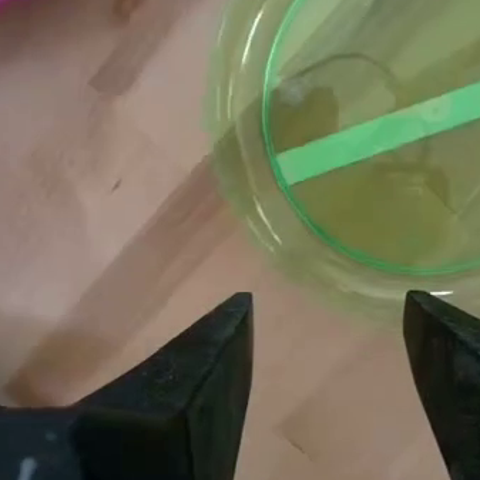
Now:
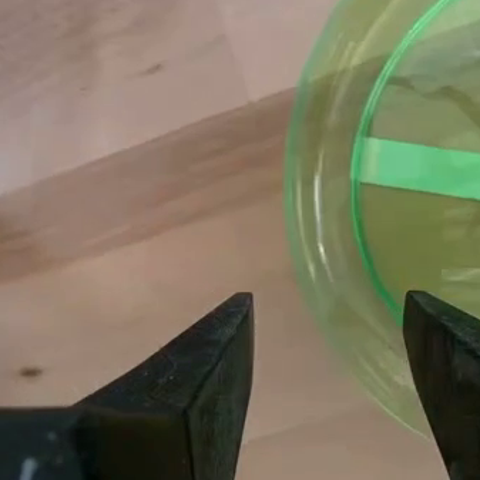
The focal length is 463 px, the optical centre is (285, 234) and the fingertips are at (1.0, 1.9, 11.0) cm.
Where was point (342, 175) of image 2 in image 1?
[273, 188]
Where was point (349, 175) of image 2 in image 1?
[278, 185]
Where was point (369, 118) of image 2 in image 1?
[270, 140]
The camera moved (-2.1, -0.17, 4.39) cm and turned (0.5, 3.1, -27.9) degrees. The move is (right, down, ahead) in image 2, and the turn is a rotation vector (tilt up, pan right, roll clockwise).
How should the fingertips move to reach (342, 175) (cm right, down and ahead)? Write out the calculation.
Same point in image 1: (273, 188)
Lens distortion: small
Corrected for the turn = (273, 188) rotated by (-0.5, -3.1, 27.9) degrees = (271, 186)
Shift in x = 271 - 342 = -71 px
Pixels from centre = 271 - 285 = -14 px
Depth = (focal length * move right - pixels from centre * move ahead) / shift = (463 * (-2.1) - (-14) * 4.39) / (-71) = (-972.3 - (-61.46)) / (-71) = -910.84 / (-71) = 12.8 cm
Right of the camera = (x - centre x) * depth / focal length = (342 - 285) * 12.8 / 463 = 1.6 cm
Down from the camera = (y - centre y) * depth / focal length = (175 - 234) * 12.8 / 463 = -1.6 cm
Offset = (right, down, depth) - fingertips = (1.6, -1.6, 12.8) - (1.0, 1.9, 11.0) = (0.6, -3.5, 1.8) cm
Between the fingers? no
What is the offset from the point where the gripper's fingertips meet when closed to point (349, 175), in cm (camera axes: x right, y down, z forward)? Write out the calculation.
Same point in image 1: (278, 185)
Lens distortion: small
Corrected for the turn = (278, 185) rotated by (-0.5, -3.1, 27.9) degrees = (277, 185)
Shift in x = 277 - 349 = -72 px
Pixels from centre = 277 - 285 = -8 px
Depth = (focal length * move right - pixels from centre * move ahead) / shift = (463 * (-2.1) - (-8) * 4.39) / (-72) = (-972.3 - (-35.12)) / (-72) = -937.18 / (-72) = 13.0 cm
Right of the camera = (x - centre x) * depth / focal length = (349 - 285) * 13.0 / 463 = 1.8 cm
Down from the camera = (y - centre y) * depth / focal length = (175 - 234) * 13.0 / 463 = -1.7 cm
Offset = (right, down, depth) - fingertips = (1.8, -1.7, 13.0) - (1.0, 1.9, 11.0) = (0.8, -3.6, 2.0) cm
Between the fingers? no
